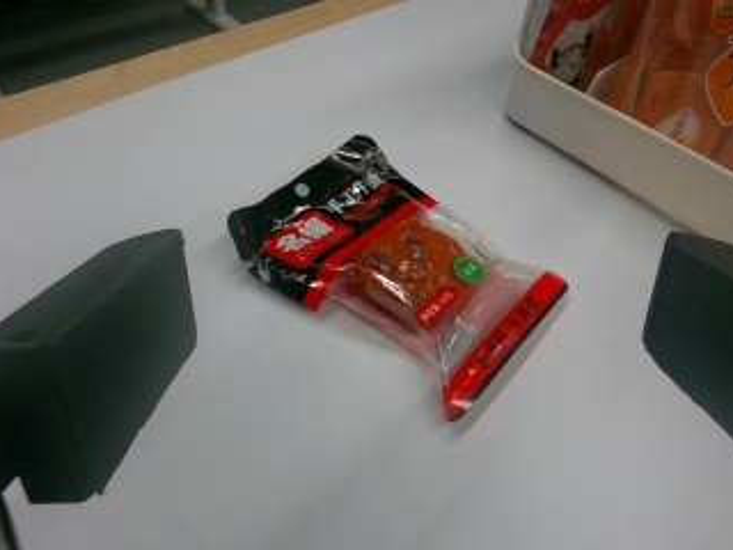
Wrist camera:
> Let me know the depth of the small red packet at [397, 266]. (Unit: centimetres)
Looks like 24.5 centimetres.
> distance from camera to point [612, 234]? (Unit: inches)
About 12.0 inches.
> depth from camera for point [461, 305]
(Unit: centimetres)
It's 23.9 centimetres away.
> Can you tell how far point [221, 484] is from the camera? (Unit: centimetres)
Close to 19.4 centimetres.
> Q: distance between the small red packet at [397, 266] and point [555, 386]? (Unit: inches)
Approximately 3.7 inches.
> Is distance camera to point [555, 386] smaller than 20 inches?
Yes
